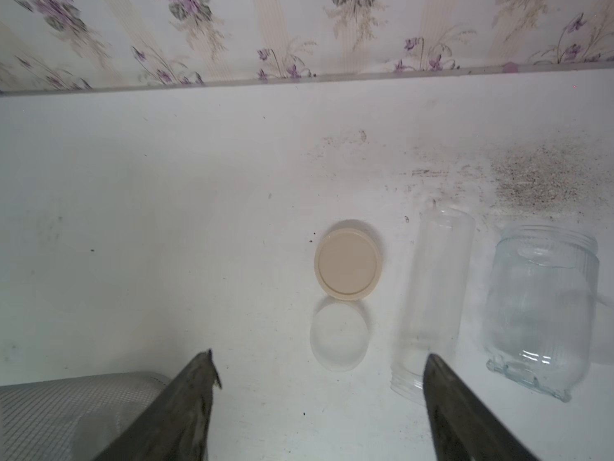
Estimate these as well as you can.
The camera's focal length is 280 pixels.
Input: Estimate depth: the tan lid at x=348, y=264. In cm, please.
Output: 33.7 cm
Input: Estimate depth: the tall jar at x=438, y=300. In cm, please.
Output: 31.7 cm
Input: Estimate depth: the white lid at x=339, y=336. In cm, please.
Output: 31.3 cm
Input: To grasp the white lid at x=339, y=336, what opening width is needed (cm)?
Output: 6.7 cm
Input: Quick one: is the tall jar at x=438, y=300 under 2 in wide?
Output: Nope
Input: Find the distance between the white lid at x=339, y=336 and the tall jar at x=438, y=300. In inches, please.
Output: 4.7 in
